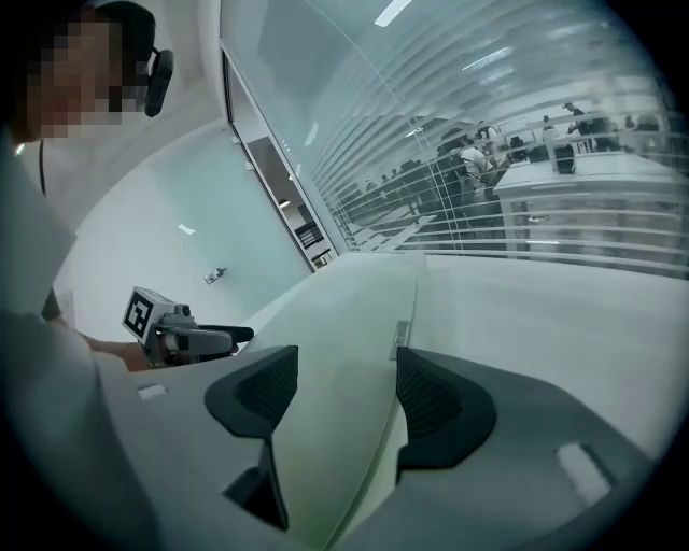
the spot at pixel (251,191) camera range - 50.7 in
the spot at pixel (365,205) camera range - 17.2 in
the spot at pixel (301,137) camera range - 17.8 in
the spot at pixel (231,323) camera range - 50.9 in
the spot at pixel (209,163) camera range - 41.9 in
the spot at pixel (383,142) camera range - 10.8 in
